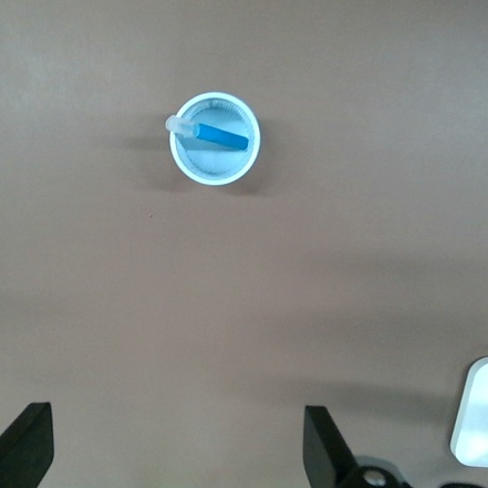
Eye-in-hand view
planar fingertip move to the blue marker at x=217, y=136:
Right by 21 mm, up by 157 mm.
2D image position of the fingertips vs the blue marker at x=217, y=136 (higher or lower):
Lower.
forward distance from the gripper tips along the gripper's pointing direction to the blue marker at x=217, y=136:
311 mm.
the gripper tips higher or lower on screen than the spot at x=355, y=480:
Higher.
